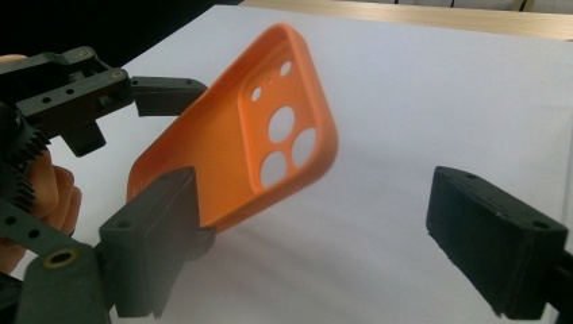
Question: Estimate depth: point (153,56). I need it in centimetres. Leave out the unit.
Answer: 47.2

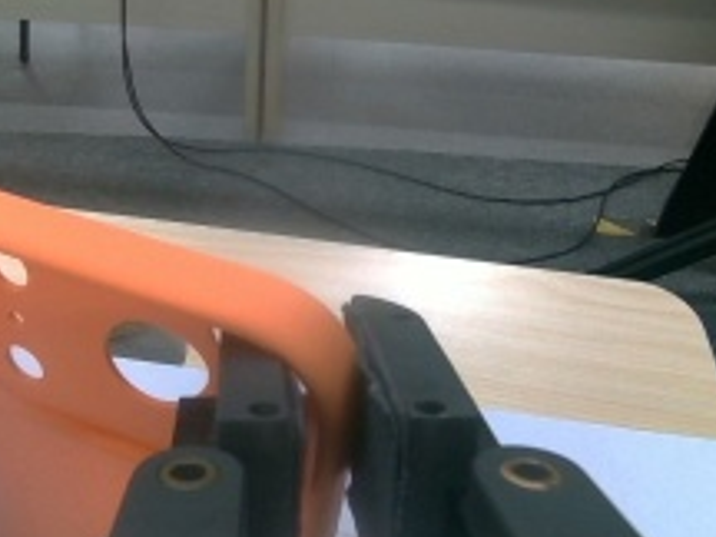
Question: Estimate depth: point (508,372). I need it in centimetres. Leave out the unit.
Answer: 31.6

